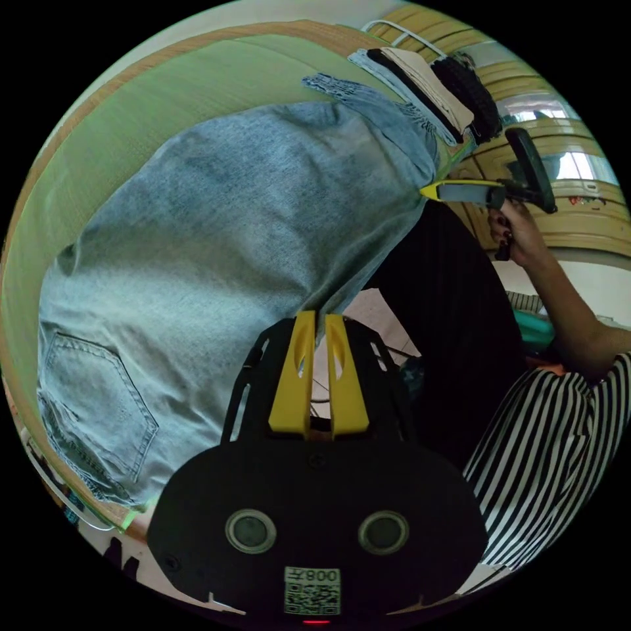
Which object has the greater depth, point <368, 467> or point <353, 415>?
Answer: Point <353, 415>
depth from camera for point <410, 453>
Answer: 4.6 centimetres
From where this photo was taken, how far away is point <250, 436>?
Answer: 5.7 centimetres
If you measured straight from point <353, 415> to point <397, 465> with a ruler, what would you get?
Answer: 2.6 centimetres
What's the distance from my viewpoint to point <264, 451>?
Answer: 4.9 centimetres
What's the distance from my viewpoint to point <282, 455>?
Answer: 4.8 centimetres
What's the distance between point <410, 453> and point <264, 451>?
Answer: 4.7 centimetres
